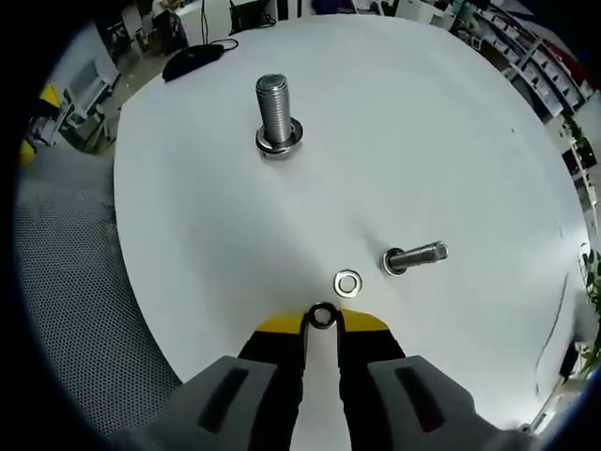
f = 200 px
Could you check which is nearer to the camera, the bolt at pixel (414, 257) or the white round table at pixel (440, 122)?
the bolt
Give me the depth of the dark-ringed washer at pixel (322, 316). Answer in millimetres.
120 millimetres
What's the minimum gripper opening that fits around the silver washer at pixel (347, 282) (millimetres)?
19 millimetres
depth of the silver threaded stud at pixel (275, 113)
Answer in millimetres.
109 millimetres
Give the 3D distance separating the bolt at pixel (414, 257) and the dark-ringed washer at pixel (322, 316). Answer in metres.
0.068 metres
